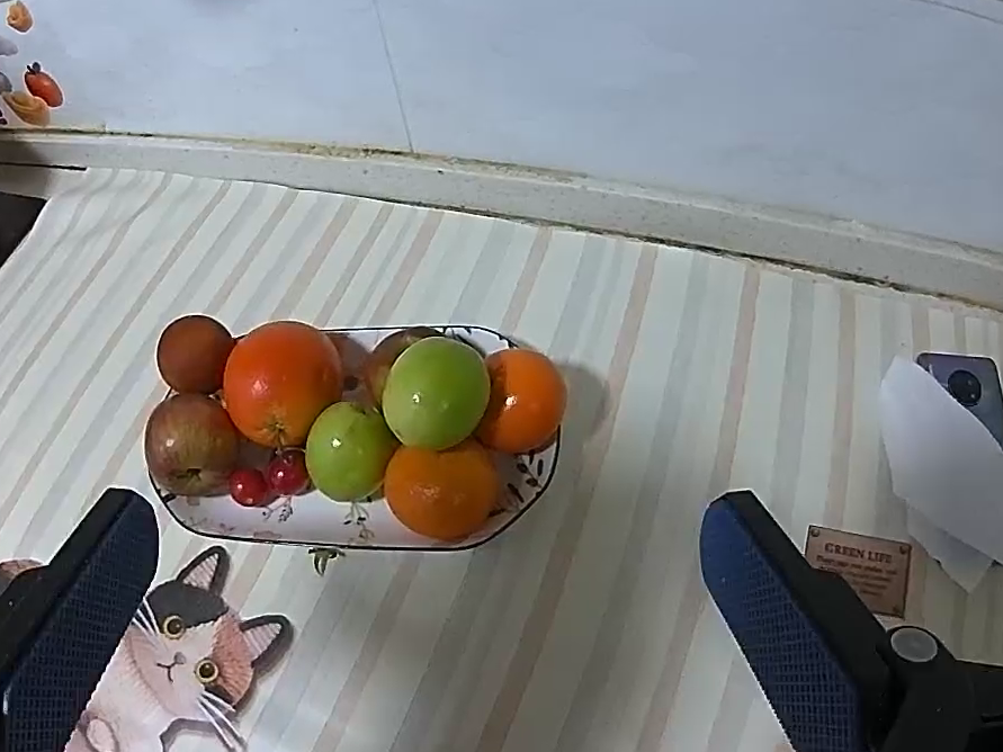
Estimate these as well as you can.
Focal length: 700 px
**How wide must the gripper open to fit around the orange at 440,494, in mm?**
63

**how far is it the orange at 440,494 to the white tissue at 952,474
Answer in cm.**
31.5

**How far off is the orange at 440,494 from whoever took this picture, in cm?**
36.3

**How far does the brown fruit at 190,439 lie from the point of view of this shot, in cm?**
40.0

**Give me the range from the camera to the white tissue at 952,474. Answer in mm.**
325

